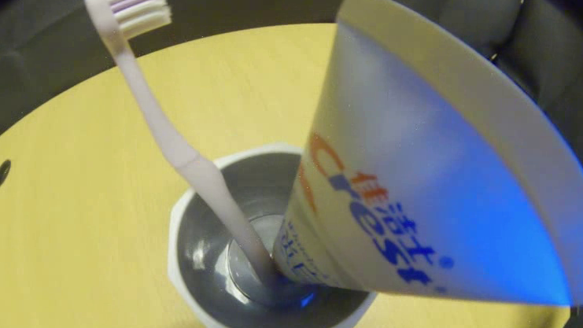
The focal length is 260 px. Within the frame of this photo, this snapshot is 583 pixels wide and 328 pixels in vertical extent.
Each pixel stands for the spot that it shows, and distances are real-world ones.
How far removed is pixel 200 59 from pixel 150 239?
0.956 feet

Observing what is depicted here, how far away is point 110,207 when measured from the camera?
0.190 m

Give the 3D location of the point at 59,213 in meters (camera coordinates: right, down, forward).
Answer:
(-0.249, 0.043, 0.180)

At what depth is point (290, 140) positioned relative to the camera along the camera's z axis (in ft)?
0.795

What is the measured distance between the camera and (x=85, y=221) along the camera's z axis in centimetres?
17.9

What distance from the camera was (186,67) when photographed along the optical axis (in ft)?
1.033

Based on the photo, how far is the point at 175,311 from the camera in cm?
14.5

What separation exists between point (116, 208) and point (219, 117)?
148 millimetres

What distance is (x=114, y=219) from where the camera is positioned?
0.602 feet

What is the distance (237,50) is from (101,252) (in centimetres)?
34.4

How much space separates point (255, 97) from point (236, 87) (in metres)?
0.033

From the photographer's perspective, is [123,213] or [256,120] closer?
[123,213]

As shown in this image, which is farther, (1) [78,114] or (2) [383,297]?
(1) [78,114]

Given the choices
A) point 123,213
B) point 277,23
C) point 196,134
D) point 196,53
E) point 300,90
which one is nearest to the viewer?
point 123,213

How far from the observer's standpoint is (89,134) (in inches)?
9.56

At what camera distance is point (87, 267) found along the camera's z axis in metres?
0.153

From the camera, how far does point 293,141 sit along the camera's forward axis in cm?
24.2

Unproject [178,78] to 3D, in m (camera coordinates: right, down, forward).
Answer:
(-0.147, -0.139, 0.299)

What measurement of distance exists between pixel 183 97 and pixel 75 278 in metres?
0.254

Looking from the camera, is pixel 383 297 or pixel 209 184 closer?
pixel 209 184

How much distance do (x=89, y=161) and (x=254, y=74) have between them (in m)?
0.232

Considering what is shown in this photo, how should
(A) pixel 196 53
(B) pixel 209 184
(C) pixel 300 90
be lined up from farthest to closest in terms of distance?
1. (A) pixel 196 53
2. (C) pixel 300 90
3. (B) pixel 209 184

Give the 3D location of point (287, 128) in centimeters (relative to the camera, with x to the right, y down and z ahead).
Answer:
(-0.4, -4.1, 25.1)
